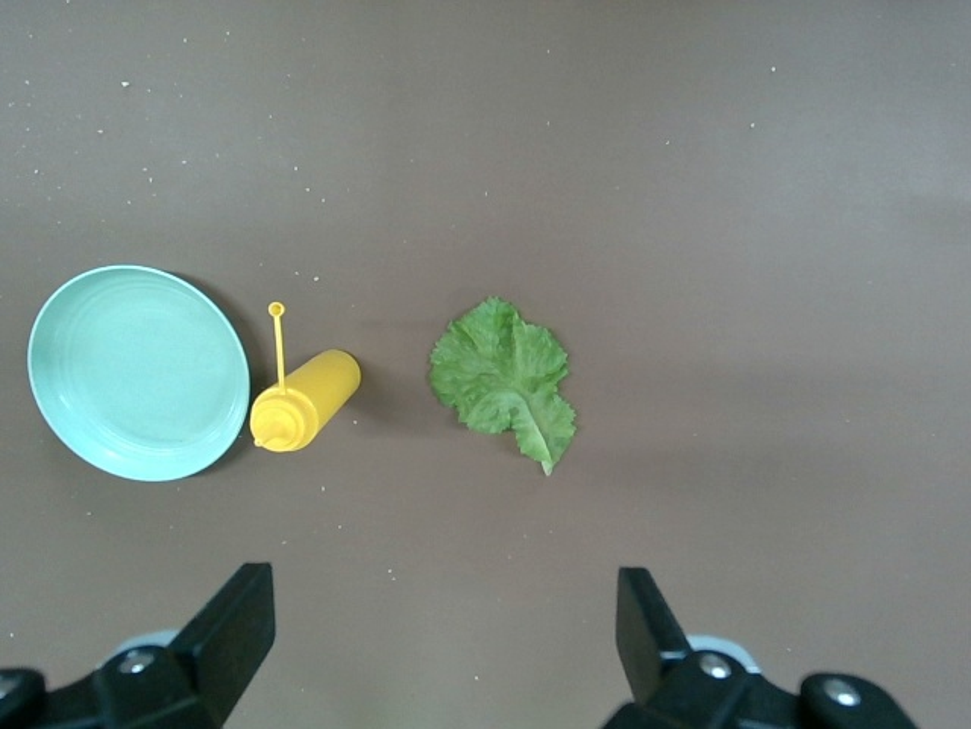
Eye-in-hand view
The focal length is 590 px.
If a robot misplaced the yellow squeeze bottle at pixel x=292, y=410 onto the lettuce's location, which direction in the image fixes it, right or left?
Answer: left
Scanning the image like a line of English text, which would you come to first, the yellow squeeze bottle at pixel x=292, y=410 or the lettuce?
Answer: the yellow squeeze bottle
